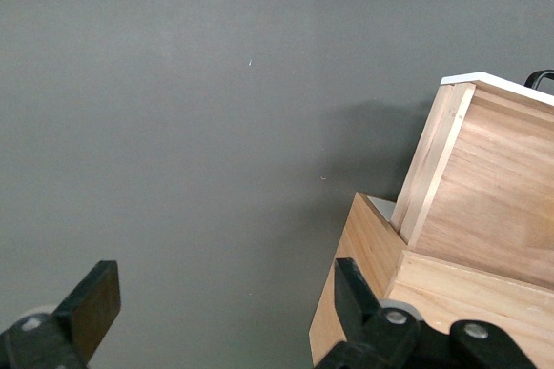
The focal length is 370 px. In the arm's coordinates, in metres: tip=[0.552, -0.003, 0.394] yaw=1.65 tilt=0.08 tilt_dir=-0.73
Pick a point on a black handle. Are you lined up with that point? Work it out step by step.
Black handle: at (536, 77)
Spot straight below the gripper: (261, 146)
Gap right in the picture ≈ 0.297 m
Gap up in the picture ≈ 0.094 m
Picture right, in the arm's axes = (cos(yaw), sin(yaw)) = (cos(1.65), sin(1.65)) = (-0.079, 0.997)
Picture up, in the arm's axes = (-sin(yaw), cos(yaw)) = (-0.997, -0.079)
Move = gap right * picture right + gap up * picture up = 0.297 * (-0.079, 0.997) + 0.094 * (-0.997, -0.079) = (-0.117, 0.289) m
Goal = tip + move = (0.552, -0.003) + (-0.117, 0.289) = (0.435, 0.286) m
Distance to move = sqrt((-0.117)^2 + 0.289^2) = 0.312 m
Lined up (within 0.02 m)? 0.312 >= 0.02, so no
